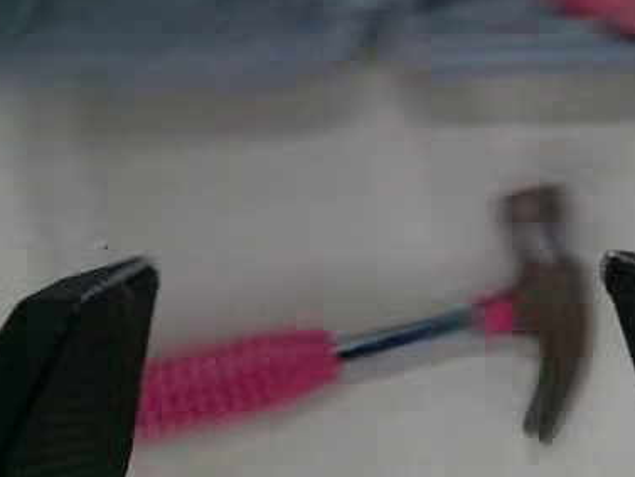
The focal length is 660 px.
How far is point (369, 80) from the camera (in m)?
0.201
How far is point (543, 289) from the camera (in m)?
0.200
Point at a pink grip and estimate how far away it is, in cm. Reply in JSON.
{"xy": [213, 386], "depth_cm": 18.1}
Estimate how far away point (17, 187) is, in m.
0.186
